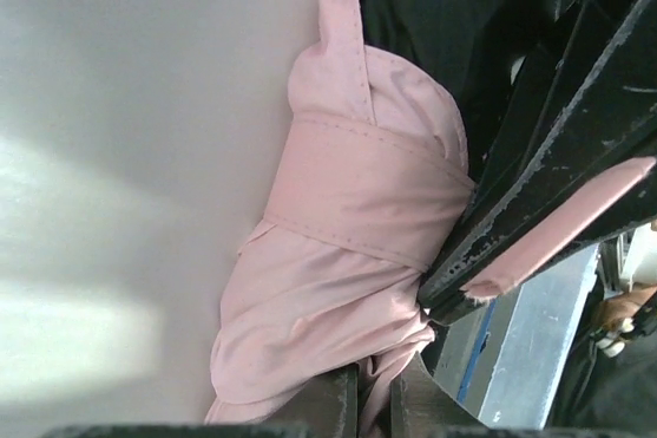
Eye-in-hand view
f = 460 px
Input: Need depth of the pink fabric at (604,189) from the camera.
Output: 0.079 m
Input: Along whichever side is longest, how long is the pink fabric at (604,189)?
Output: 0.040 m
